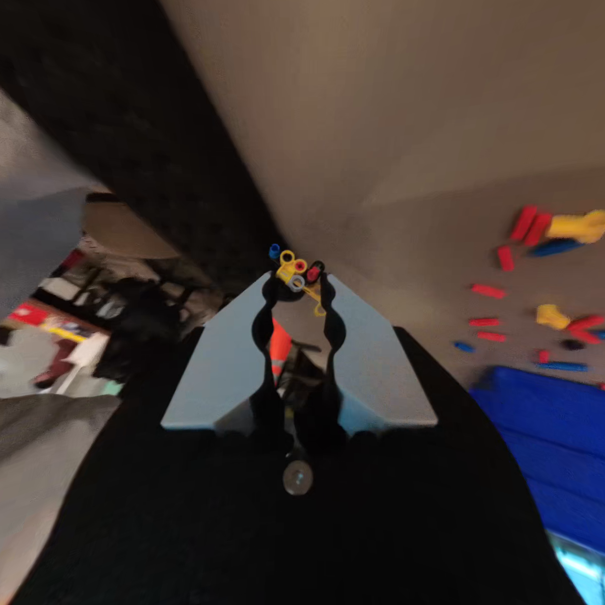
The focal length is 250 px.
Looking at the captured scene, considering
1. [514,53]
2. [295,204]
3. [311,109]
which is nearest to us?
[514,53]

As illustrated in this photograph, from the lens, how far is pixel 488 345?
0.634 feet

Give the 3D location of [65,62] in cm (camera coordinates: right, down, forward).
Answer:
(-8.6, -8.7, 9.2)

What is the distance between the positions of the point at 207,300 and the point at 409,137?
8.530 ft

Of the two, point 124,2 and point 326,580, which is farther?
point 124,2

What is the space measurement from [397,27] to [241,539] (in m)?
0.124

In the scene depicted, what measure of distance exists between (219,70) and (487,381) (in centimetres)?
28.1

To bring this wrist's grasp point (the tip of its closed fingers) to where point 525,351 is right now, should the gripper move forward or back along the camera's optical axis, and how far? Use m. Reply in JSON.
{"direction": "forward", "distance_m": 0.030}

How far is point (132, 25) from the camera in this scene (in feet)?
0.268

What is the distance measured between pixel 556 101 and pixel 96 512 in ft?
0.485

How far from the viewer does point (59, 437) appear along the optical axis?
0.686 ft

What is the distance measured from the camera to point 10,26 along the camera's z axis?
8.7 centimetres

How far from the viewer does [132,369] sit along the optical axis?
1672mm

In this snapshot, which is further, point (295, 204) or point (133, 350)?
point (133, 350)

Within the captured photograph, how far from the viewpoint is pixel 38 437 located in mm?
202

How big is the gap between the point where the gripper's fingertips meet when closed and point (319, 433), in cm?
20.4

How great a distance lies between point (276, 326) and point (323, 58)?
6.959 feet

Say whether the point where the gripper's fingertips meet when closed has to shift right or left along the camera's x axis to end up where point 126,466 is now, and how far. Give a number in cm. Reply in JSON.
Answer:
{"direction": "left", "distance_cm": 3.7}

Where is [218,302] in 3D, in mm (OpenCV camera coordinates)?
(-839, 2, 2525)

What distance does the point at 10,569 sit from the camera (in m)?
0.164

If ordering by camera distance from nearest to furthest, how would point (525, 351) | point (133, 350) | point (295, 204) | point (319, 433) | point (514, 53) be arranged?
point (514, 53), point (295, 204), point (525, 351), point (319, 433), point (133, 350)

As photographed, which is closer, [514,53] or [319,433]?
[514,53]

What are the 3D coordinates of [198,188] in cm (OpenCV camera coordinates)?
(-5.3, -5.7, 12.8)

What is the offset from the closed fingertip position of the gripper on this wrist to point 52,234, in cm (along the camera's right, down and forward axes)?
(-18.6, -3.6, 3.8)

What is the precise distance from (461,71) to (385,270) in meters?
0.100

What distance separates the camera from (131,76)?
90 mm

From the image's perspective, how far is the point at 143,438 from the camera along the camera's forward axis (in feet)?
0.197
